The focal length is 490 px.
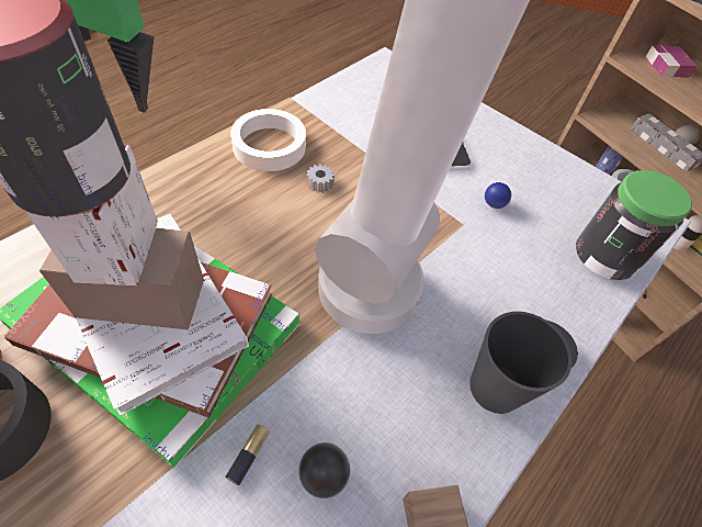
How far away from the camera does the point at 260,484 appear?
0.42 m

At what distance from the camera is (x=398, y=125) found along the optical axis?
32.1cm

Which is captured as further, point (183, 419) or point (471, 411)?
point (471, 411)

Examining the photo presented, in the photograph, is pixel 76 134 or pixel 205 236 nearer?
pixel 76 134

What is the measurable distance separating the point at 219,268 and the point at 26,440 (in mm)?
217

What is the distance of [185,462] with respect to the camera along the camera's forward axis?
1.395ft

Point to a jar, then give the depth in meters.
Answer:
(633, 224), 0.508 meters

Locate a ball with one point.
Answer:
(324, 470)

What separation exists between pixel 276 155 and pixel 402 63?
0.36 metres

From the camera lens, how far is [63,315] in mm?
454

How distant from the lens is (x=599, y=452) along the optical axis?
133.8 centimetres

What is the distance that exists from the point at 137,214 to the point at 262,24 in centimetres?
245.4

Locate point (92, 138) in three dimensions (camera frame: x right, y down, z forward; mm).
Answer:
(-146, -71, 276)

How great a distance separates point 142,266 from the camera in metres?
0.38

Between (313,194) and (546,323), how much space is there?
0.33 m

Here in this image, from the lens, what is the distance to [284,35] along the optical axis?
2450 mm

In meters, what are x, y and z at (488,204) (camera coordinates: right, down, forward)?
(0.177, -0.076, 0.627)

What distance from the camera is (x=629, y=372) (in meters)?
1.49

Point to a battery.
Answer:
(247, 455)

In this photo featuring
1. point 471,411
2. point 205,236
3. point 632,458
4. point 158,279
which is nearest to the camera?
point 158,279
